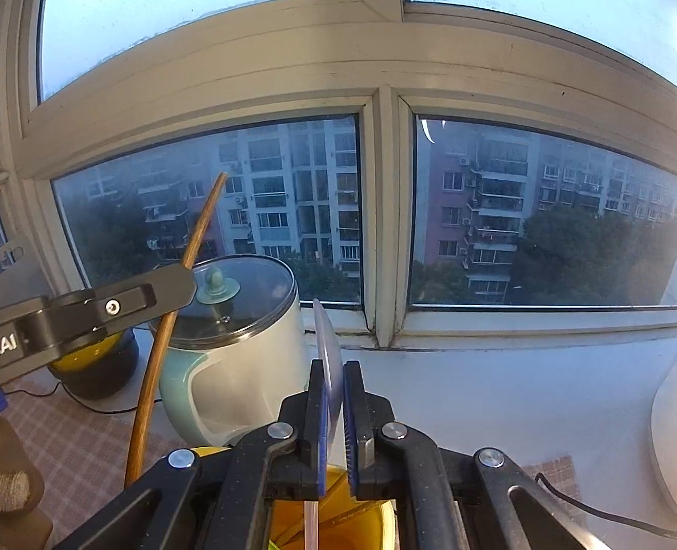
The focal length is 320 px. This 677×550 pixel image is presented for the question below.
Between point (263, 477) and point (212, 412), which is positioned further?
point (212, 412)

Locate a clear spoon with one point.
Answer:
(330,355)

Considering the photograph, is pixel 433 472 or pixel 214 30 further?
pixel 214 30

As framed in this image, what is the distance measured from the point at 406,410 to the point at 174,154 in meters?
0.47

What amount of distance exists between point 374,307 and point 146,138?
1.322 ft

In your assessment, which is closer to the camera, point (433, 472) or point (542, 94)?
point (433, 472)

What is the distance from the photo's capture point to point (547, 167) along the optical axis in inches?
13.44

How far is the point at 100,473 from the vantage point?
24.2 cm

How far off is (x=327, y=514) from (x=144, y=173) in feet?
1.68

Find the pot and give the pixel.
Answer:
(234, 355)

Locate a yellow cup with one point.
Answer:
(353, 545)

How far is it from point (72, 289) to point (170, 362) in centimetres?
54.3

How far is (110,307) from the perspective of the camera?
85 millimetres

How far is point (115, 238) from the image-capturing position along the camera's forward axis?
1.623ft

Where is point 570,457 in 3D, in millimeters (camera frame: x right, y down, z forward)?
(267, 203, 241)

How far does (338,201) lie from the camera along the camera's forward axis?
1.366ft

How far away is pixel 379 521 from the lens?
0.419 ft

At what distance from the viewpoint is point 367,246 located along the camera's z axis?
41.1cm

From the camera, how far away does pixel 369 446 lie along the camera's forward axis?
0.239 feet

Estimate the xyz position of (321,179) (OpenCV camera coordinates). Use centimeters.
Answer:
(-2.1, -12.6, 40.3)
